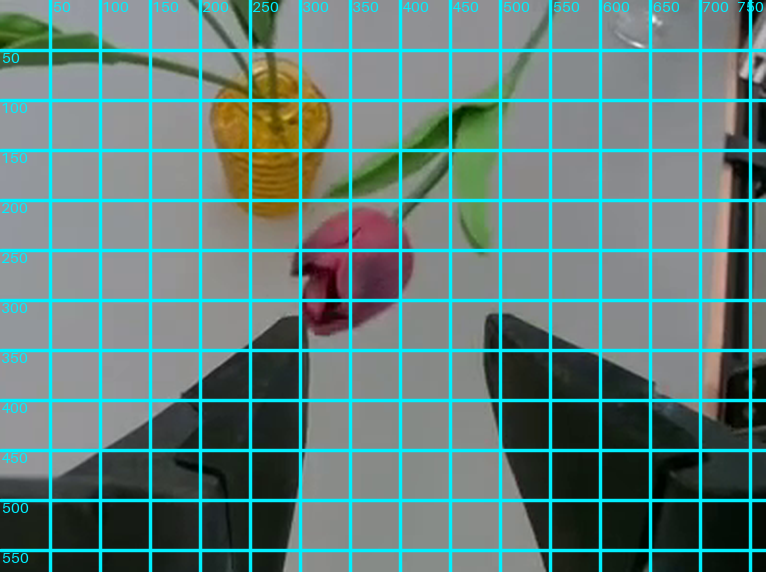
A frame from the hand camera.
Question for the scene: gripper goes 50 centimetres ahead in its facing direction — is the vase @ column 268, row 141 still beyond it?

Nope.

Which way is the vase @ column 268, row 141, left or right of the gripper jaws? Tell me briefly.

Relative to the end effector, the vase @ column 268, row 141 falls on the left.

